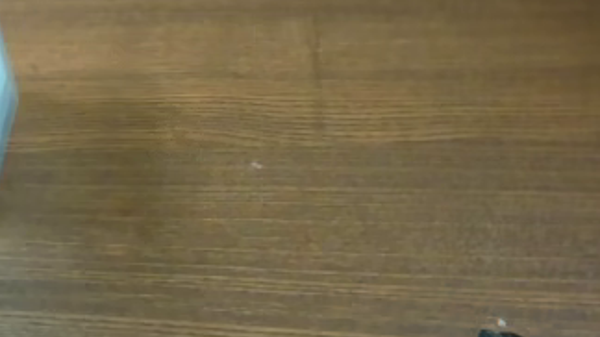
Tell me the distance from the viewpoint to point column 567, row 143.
roughly 315 millimeters
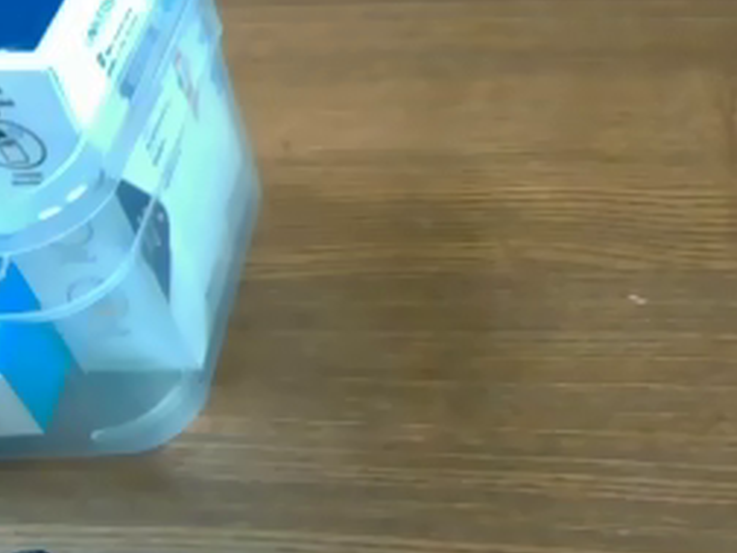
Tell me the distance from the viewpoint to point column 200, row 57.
roughly 271 millimeters
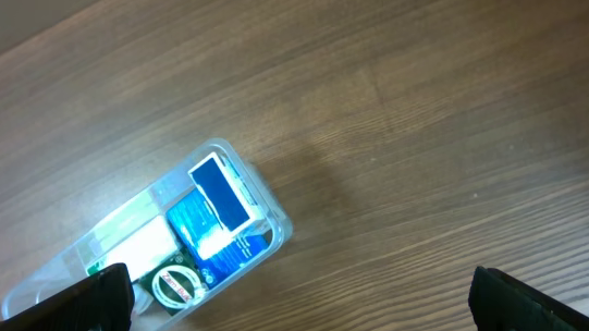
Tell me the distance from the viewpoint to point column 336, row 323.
roughly 408 millimeters
